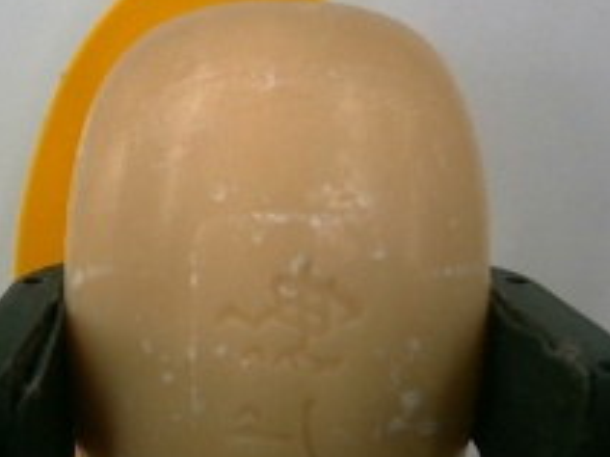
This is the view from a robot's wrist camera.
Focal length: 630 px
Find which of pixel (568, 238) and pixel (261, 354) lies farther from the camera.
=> Pixel (568, 238).
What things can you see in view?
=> I can see a beige rounded bar with markings, a curved orange-yellow object behind it, a pale background and my dark gripper fingers.
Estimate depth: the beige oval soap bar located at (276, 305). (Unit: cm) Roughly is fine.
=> About 7 centimeters.
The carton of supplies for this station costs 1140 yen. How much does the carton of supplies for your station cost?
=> 1140 yen
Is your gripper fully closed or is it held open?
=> It is held open, with its fingers apart on either side of an object.
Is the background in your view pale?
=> Yes, the background is pale.
